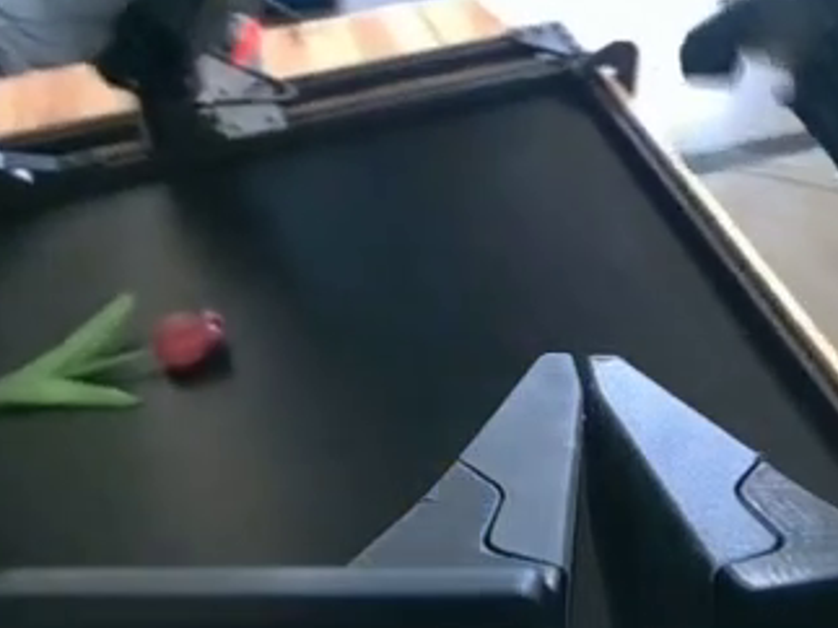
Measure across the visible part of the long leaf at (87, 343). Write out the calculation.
Real size ~ 7.3 cm
Edge pixels: (44, 376), (133, 309)
Size in the image = sqrt((133 - 44)**2 + (376 - 309)**2) = 111 px
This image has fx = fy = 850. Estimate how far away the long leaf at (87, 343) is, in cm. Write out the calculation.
Depth = focal length * real size / size in the image = 850 * 7.3 / 111 = 55.9 cm
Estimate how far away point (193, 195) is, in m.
0.70
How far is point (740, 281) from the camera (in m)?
0.63
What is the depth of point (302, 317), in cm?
61.5
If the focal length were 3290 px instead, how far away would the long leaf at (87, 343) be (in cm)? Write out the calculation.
Depth = focal length * real size / size in the image = 3290 * 7.3 / 111 = 216.4 cm
